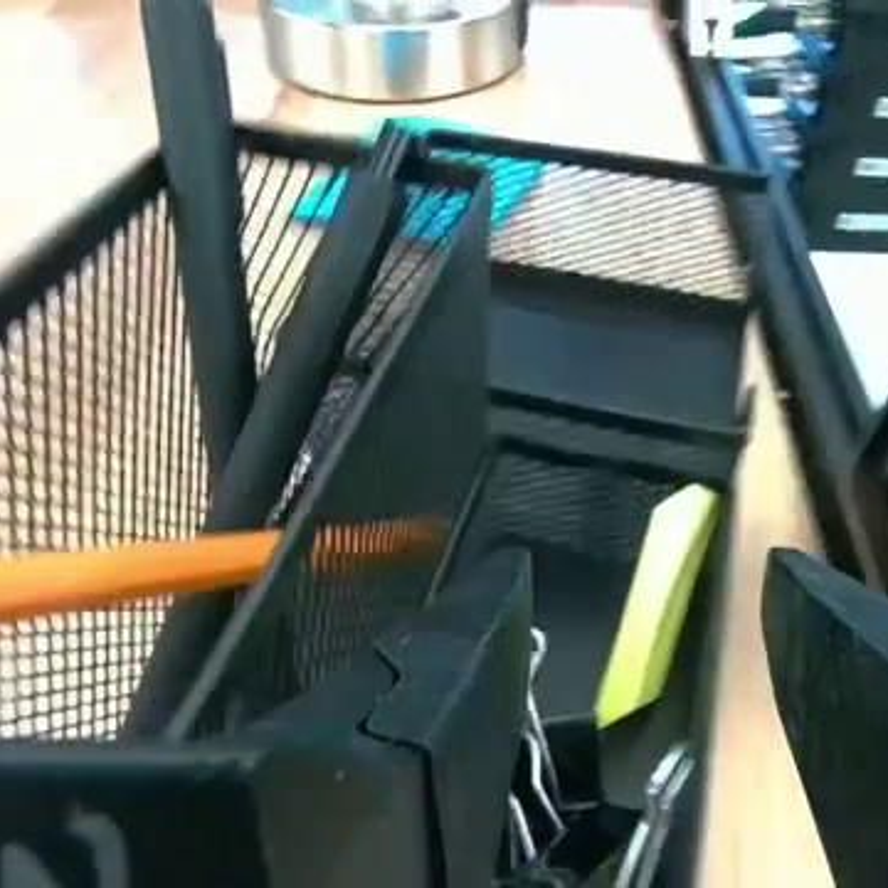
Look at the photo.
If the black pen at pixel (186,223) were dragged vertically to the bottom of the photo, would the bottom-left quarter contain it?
yes
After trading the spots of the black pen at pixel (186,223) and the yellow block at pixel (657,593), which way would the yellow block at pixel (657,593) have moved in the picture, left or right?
left
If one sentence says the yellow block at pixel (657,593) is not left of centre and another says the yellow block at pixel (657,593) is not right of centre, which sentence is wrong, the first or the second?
the second
